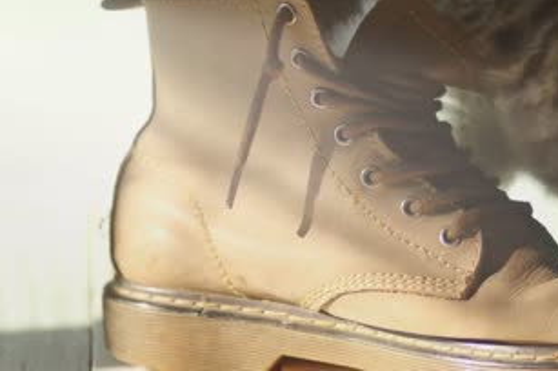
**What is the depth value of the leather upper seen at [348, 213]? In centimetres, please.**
About 67.2 centimetres from the camera.

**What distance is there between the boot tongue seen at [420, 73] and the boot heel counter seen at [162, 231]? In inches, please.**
Roughly 5.3 inches.

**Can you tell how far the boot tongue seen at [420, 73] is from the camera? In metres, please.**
Somewhere near 0.710 metres.

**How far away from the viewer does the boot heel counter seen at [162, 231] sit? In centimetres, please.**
Approximately 68.7 centimetres.

